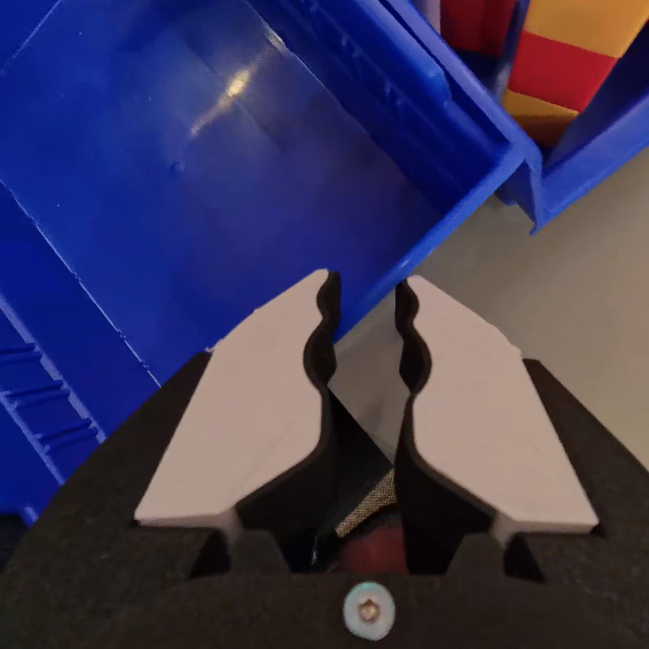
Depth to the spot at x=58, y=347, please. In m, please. 0.23 m
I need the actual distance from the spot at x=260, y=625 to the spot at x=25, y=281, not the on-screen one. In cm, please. 26 cm
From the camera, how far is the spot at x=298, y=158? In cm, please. 23 cm
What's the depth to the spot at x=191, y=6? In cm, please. 24 cm
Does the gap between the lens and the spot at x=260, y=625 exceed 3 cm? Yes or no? Yes
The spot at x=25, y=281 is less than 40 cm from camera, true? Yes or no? Yes
